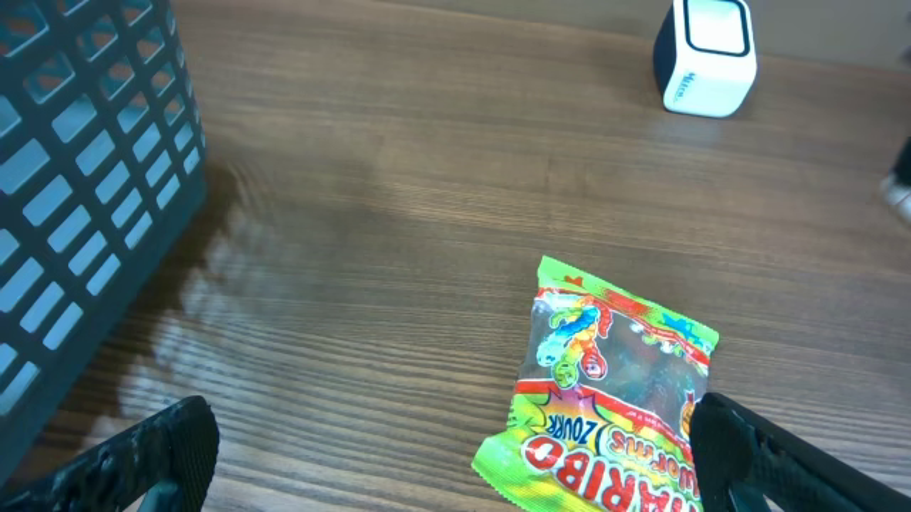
Before grasping the grey basket at (103,141), what lateral and vertical alignment move is needed? (in cm)
left: 19.2, then up: 1.9
Along the gripper's pointing direction, how far is the fingertip plane from the grey basket at (103,141)? (in cm) Just the number.
18.0
